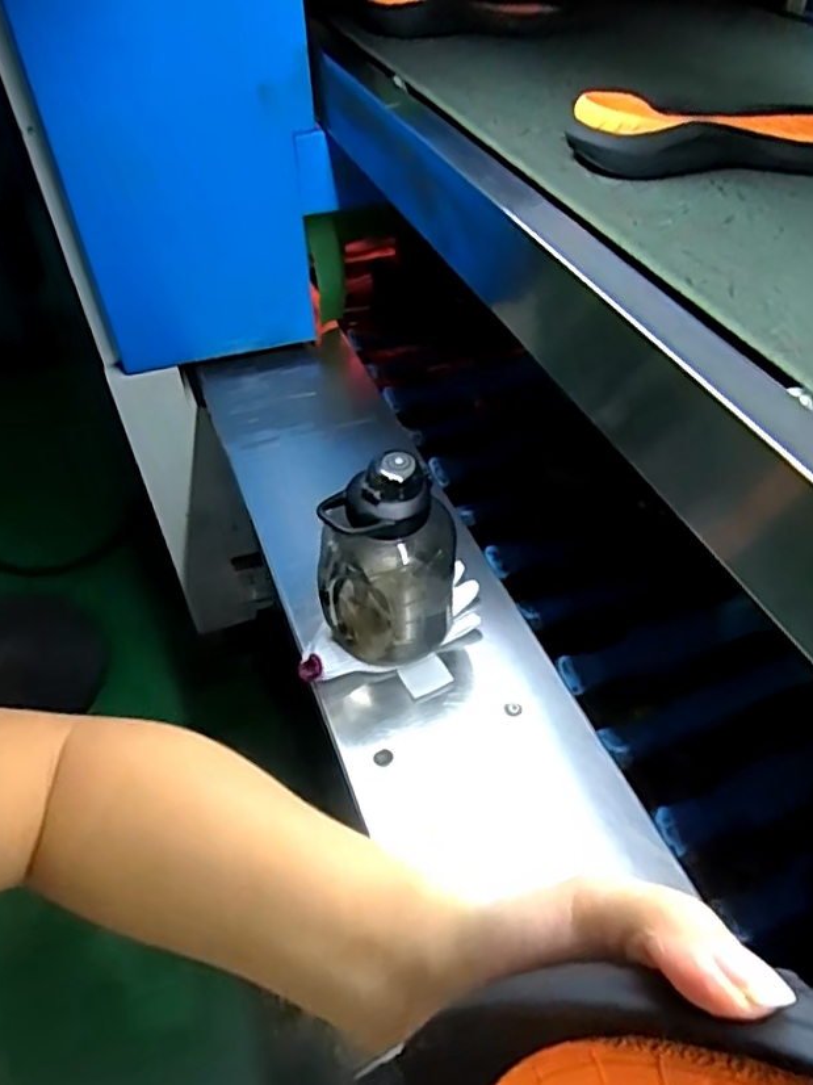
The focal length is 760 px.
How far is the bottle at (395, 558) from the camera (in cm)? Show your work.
Edge pixels: (386, 451), (386, 667)
Real size ~ 20.8 cm
Size in pixels = 667 - 451 = 216 px
Distance = focal length * real size / size in pixels = 760 * 20.8 / 216 = 73.2 cm
